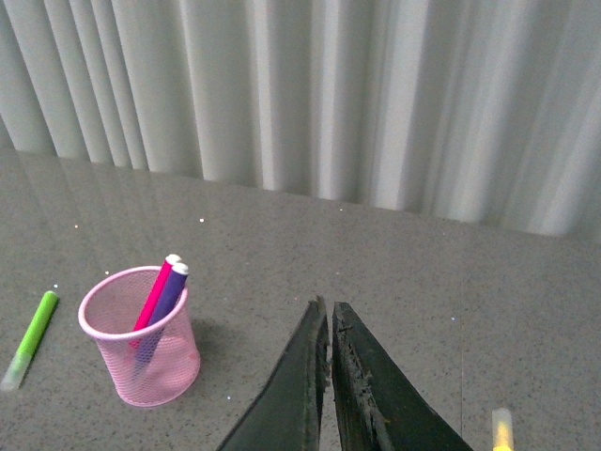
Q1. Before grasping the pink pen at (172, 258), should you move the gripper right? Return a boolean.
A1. false

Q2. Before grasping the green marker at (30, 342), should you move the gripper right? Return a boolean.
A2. false

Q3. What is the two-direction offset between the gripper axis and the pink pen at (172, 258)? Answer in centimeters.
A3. The in-plane displacement from the gripper axis to the pink pen at (172, 258) amounts to 12.3 centimeters to the left and 11.9 centimeters down.

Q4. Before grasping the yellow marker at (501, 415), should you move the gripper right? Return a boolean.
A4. true

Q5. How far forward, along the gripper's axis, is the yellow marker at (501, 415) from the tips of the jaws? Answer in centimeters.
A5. About 12.3 centimeters.

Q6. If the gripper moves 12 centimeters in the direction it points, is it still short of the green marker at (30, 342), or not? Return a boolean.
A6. true

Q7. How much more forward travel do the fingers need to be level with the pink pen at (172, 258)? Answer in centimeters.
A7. The pink pen at (172, 258) is 19.9 centimeters ahead.

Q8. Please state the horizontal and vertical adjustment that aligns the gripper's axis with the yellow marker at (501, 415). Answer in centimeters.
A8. It's 16.7 centimeters to the right and 23.2 centimeters down in the gripper's frame.

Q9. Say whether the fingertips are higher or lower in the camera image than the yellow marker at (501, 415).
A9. In the camera image, the fingertips appear higher than the yellow marker at (501, 415).

